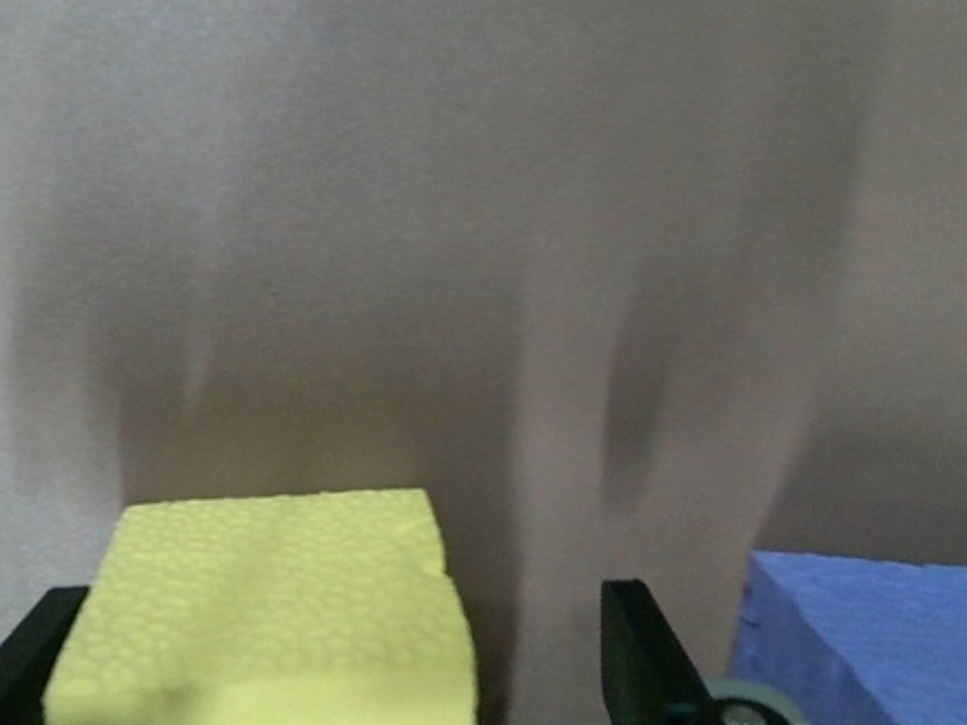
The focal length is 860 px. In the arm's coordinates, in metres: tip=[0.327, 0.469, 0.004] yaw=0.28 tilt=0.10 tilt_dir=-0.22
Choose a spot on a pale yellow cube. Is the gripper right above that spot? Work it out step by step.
Pale yellow cube: pixel (271, 646)
Going straight down, the gripper lands at: (349, 593)
Error right in the picture ≈ -0.011 m
Error up in the picture ≈ 0.016 m (measured in the arm's xy plane; from this camera angle, the point appears below the landing spot)
Picture right, in the arm's axes = (cos(yaw), sin(yaw)) = (cos(0.28), sin(0.28)) = (0.961, 0.276)
Picture up, in the arm's axes = (-sin(yaw), cos(yaw)) = (-0.276, 0.961)
Move = error right × picture right + error up × picture up = -0.011 × (0.961, 0.276) + 0.016 × (-0.276, 0.961) = (-0.015, 0.012) m
Target = tip + move = (0.327, 0.469) + (-0.015, 0.012) = (0.312, 0.481) m
Length of the move = √((-0.015)² + 0.012²) = 0.019 m
Lined up (within 0.02 m)? 0.019 < 0.02, so yes
